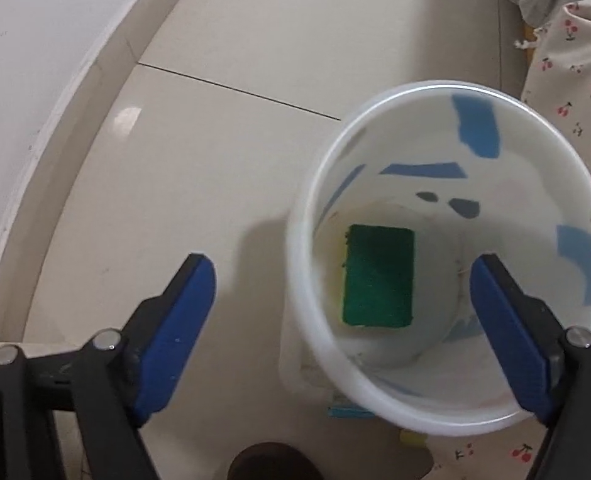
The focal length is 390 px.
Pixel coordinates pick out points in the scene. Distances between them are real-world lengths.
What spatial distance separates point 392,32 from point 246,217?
1.274 ft

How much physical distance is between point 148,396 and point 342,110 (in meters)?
0.505

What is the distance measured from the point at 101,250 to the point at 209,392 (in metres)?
0.222

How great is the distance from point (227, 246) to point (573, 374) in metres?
0.436

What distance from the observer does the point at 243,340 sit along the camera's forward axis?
455mm

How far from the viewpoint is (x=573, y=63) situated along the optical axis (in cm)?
22.7

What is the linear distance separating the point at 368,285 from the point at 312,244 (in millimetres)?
159

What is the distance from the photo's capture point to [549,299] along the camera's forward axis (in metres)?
0.213

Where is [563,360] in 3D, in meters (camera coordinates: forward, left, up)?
(0.066, -0.055, -0.029)

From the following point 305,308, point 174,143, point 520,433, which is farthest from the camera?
point 174,143

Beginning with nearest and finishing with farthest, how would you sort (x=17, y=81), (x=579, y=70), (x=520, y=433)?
(x=520, y=433), (x=579, y=70), (x=17, y=81)

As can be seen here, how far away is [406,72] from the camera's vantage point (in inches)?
21.32

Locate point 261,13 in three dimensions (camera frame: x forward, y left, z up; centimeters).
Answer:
(54.9, 6.4, 36.2)

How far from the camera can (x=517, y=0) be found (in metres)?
0.454

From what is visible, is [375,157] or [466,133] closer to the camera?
[466,133]

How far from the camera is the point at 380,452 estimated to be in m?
0.433

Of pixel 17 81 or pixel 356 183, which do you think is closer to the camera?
pixel 356 183

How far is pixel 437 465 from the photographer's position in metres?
0.243

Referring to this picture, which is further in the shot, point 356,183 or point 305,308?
point 356,183

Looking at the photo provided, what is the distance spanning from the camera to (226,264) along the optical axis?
472mm

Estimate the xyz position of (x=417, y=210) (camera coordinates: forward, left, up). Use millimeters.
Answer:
(338, -110, 25)

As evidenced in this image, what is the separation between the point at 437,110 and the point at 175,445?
467mm

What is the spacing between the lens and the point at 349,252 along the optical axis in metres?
0.317
